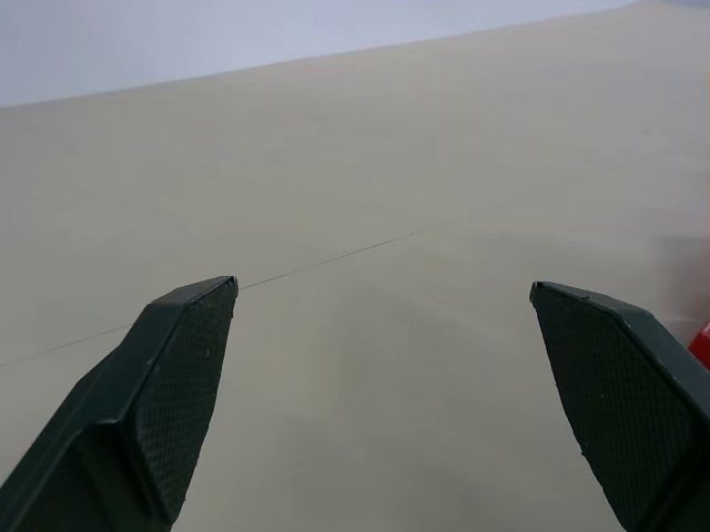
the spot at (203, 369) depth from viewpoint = 8 cm
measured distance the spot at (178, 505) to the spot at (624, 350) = 7 cm
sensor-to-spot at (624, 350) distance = 7 cm
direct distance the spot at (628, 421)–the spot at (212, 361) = 7 cm
